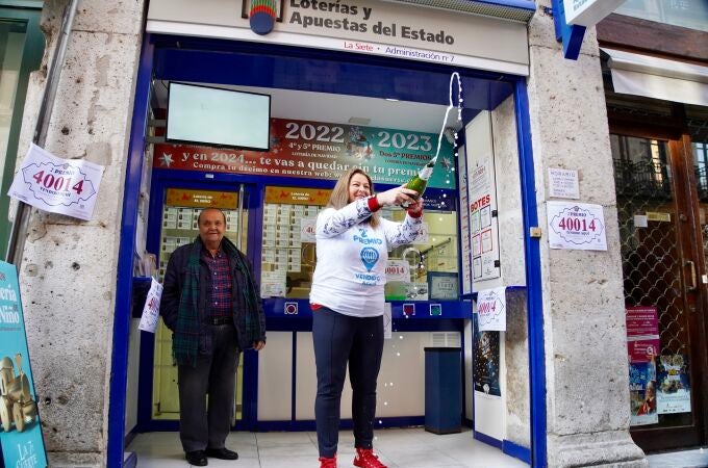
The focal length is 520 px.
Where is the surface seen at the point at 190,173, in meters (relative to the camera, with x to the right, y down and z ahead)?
(-1.38, -0.51, 4.41)

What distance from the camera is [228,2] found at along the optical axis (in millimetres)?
3092

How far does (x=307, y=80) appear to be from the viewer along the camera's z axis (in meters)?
3.48

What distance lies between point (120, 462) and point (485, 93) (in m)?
3.21

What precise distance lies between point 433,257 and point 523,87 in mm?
1741

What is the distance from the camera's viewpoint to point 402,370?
4469mm

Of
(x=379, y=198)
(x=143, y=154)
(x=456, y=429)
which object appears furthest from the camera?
(x=456, y=429)

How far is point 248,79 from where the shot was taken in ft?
11.4

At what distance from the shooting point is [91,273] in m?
2.74

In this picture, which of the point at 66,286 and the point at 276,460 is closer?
the point at 66,286

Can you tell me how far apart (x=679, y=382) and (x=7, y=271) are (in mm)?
4338

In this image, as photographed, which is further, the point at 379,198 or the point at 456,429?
the point at 456,429

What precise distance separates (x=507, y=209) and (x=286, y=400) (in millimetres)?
2313

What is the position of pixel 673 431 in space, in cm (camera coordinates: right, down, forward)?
(231, 143, 379)

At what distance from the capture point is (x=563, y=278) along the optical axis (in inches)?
130

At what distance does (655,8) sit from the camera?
13.8ft

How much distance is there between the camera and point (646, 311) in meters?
3.86

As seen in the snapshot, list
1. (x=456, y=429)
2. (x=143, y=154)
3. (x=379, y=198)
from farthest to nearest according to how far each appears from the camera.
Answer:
(x=456, y=429)
(x=143, y=154)
(x=379, y=198)

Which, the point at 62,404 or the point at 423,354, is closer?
the point at 62,404

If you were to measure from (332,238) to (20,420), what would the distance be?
1.61m

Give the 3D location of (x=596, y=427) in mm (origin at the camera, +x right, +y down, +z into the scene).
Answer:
(1482, 1189, 3201)

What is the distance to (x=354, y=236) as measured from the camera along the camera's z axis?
2844mm

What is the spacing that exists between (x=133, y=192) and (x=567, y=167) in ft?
8.86
